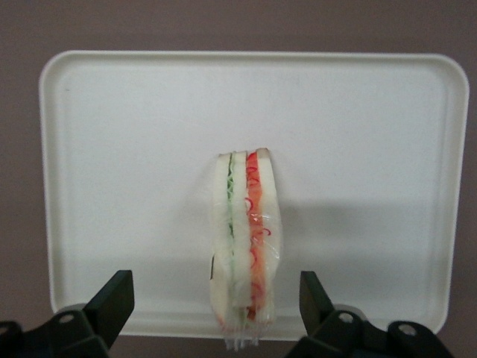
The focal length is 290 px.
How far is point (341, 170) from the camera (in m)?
0.27
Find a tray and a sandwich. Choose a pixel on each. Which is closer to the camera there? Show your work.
Tray: at (111, 149), depth ≈ 26.9 cm
Sandwich: at (246, 249), depth ≈ 20.2 cm
Depths: 20.2 < 26.9
Closer: sandwich
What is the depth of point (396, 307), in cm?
27.7
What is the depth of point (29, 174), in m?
0.28
